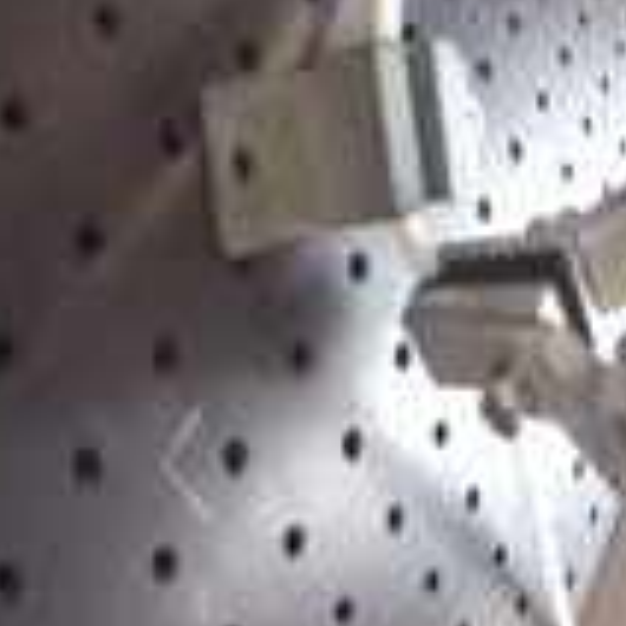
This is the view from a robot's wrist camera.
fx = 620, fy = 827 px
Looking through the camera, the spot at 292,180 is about 6 inches away.
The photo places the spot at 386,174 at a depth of 5 inches.
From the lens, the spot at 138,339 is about 5 inches away.
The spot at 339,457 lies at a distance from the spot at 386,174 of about 2 inches.
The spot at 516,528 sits 8 inches from the camera.
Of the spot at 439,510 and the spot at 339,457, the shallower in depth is the spot at 339,457.
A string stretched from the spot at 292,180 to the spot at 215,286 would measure 1 inch.
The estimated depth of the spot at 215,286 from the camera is 5 inches.
